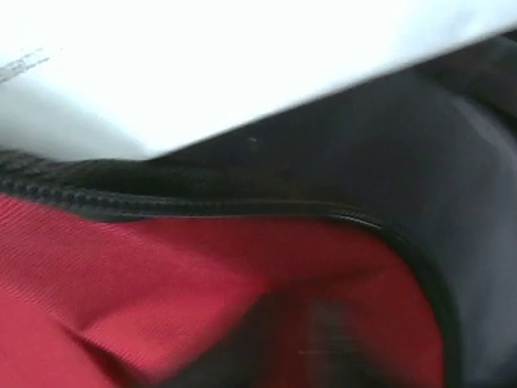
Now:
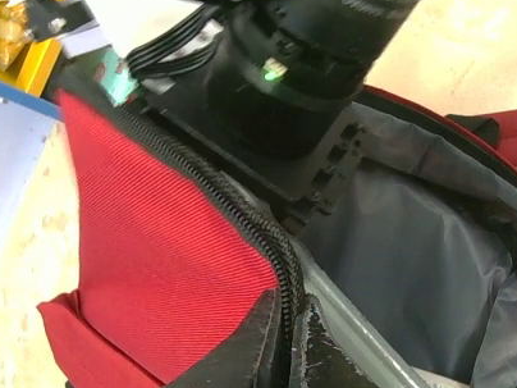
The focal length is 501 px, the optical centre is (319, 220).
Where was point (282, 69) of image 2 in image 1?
out of view
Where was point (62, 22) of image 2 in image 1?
moved
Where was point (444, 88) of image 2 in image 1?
out of view
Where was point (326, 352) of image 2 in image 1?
on the gripper
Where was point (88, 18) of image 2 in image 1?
moved
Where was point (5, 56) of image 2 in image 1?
out of view
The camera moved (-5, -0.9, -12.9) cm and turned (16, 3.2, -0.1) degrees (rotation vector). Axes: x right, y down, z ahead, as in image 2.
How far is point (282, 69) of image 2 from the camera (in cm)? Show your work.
Same point in image 1: out of view, so can't triangulate
Depth ≈ 16.4 cm
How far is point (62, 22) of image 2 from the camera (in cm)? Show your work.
Same point in image 1: it moved, so can't triangulate
Depth ≈ 21.0 cm
